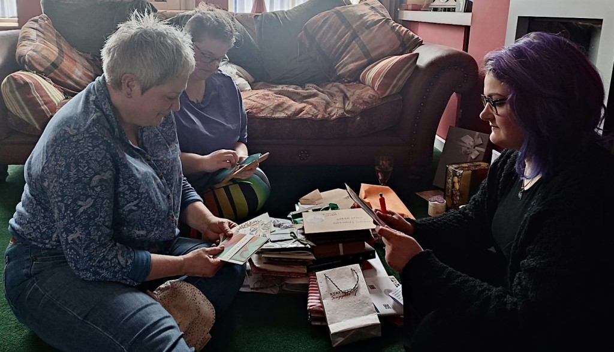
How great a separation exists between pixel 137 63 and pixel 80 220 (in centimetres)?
38

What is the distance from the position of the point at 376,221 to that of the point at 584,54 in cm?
63

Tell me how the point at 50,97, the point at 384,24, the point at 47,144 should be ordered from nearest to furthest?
the point at 47,144 < the point at 50,97 < the point at 384,24

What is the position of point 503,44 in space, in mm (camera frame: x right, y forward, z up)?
(1052, 2729, 703)

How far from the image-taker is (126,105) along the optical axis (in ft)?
4.05

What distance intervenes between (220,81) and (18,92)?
110cm

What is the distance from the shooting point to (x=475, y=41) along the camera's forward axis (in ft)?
10.2

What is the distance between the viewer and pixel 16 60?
2797 millimetres

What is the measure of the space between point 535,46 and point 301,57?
2581 millimetres

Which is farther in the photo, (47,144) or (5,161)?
(5,161)

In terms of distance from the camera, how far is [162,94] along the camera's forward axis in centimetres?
125

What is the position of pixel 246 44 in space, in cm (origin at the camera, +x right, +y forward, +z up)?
(-41, 345, 89)

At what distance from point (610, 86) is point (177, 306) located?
5.12 ft

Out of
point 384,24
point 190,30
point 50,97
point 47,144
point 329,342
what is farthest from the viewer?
point 384,24

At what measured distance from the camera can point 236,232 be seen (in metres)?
1.61

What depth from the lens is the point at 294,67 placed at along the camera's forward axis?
11.5ft

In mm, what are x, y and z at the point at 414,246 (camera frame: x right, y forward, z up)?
(260, 1229, -171)

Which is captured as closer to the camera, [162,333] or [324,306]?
[162,333]

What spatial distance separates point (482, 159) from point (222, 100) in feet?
4.79

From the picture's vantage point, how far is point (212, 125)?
84.1 inches

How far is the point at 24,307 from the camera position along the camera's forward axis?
123 cm

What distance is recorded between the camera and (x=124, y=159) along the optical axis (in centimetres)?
122

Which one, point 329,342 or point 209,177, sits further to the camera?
point 209,177
